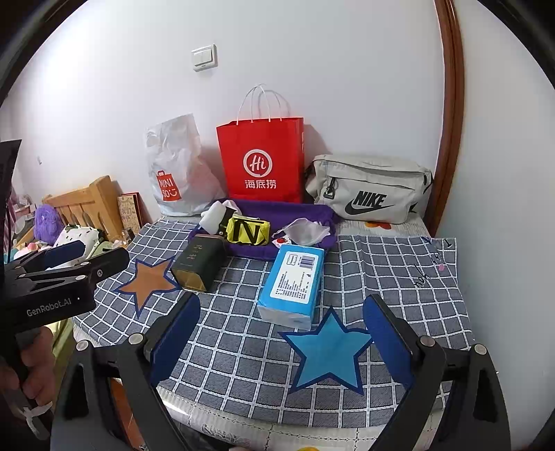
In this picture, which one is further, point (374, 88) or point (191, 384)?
point (374, 88)

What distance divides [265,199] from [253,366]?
47.6 centimetres

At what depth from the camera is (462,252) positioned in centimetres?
48.0

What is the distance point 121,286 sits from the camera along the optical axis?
423 millimetres

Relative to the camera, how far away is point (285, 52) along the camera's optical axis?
0.467 m

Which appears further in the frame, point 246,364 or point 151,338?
point 246,364

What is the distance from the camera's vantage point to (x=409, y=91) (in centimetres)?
46.3

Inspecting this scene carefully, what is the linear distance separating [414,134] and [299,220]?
0.485 metres

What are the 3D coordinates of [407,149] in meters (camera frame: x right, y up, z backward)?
(0.419, 0.290, -0.580)

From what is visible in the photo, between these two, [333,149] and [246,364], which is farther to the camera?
[333,149]

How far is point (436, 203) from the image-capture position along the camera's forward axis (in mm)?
627

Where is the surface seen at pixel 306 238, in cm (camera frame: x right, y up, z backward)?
(5.9, -0.6, -51.9)

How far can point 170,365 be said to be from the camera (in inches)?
2.83

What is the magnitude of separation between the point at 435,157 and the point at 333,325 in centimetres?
65.8

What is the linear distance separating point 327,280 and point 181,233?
44.4 centimetres

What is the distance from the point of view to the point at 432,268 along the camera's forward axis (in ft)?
1.406

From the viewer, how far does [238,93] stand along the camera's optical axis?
565mm

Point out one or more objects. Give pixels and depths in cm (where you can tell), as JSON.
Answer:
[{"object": "clear plastic bag", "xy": [305, 231]}, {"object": "checkered mat", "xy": [243, 347], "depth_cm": 32.1}, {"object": "dark tin", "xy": [199, 262], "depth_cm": 40.7}, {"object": "purple cloth", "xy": [295, 210], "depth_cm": 62.5}, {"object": "blue tissue pack", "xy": [293, 279], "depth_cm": 36.8}]
